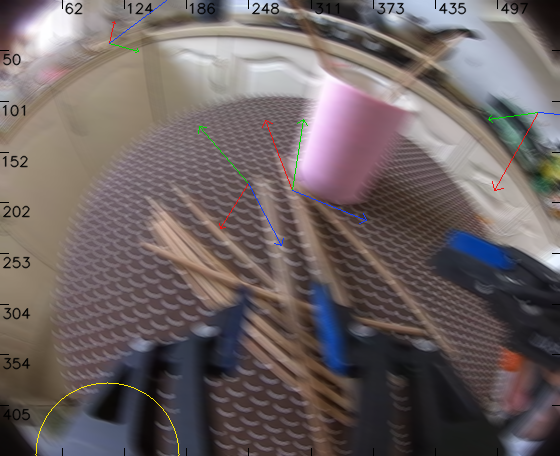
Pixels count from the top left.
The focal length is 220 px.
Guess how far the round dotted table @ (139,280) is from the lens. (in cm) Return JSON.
{"estimate_cm": 12.4}
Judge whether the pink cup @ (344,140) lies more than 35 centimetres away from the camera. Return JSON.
{"estimate": false}
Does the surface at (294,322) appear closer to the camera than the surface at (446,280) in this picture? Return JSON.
{"estimate": true}
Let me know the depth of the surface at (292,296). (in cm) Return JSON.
{"estimate_cm": 13.2}
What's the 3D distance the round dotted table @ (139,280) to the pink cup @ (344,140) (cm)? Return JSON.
{"estimate_cm": 18.1}
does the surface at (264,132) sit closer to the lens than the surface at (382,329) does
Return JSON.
{"estimate": false}
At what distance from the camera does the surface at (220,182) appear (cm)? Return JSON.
{"estimate_cm": 17.9}
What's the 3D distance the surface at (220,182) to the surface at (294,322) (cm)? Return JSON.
{"estimate_cm": 12.9}
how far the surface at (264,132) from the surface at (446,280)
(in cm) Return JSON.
{"estimate_cm": 25.6}
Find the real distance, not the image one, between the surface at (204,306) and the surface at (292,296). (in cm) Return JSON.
{"estimate_cm": 5.7}
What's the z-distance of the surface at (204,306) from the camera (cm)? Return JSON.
{"estimate_cm": 12.6}
